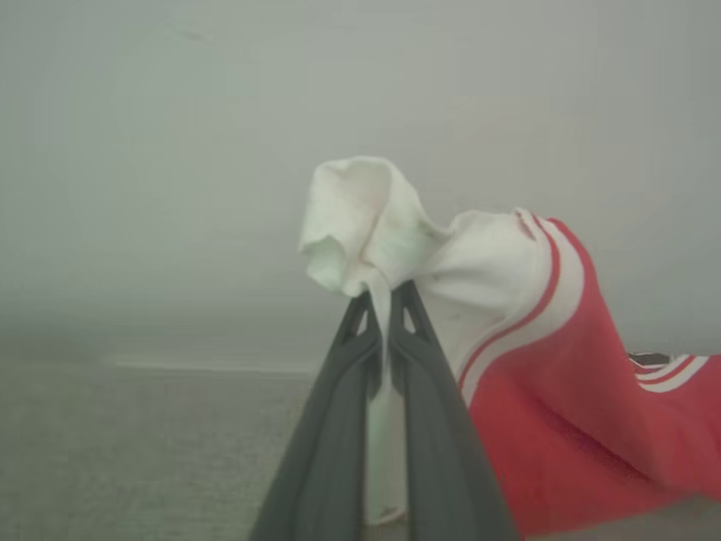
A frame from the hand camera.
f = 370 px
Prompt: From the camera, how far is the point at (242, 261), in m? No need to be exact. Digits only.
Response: 0.35

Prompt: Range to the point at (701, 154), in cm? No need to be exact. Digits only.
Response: 27

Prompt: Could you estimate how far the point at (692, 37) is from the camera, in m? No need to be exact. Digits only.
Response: 0.23

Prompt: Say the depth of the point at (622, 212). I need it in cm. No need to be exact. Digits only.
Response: 31

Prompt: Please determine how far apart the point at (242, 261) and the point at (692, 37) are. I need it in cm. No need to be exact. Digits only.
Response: 40

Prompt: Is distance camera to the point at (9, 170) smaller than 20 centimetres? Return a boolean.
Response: false

